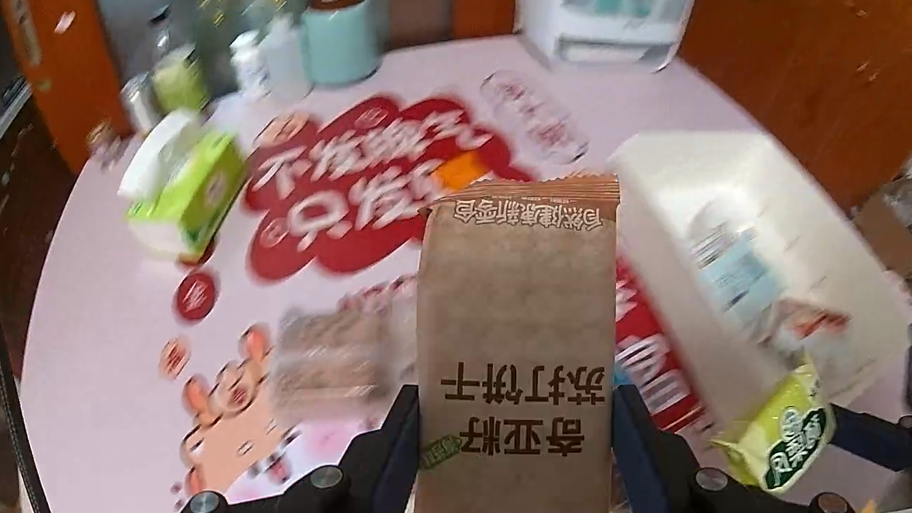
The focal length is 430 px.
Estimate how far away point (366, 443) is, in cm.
9.1
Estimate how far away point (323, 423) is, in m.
0.30
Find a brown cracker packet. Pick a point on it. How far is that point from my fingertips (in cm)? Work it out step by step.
Where the fingertips would meet: at (511, 400), depth ≈ 13.1 cm
Brown cracker packet: at (517, 272), depth ≈ 12.2 cm
Ahead = object depth - fingertip depth = 12.2 - 13.1 = -0.9 cm
Right of the fingertips ≈ 0.2 cm
Down from the fingertips ≈ -3.9 cm
Straight-line distance = √(ahead² + right² + down²) = √((-0.9)² + 0.2² + (-3.9)²) = 4.0 cm
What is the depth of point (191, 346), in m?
0.32
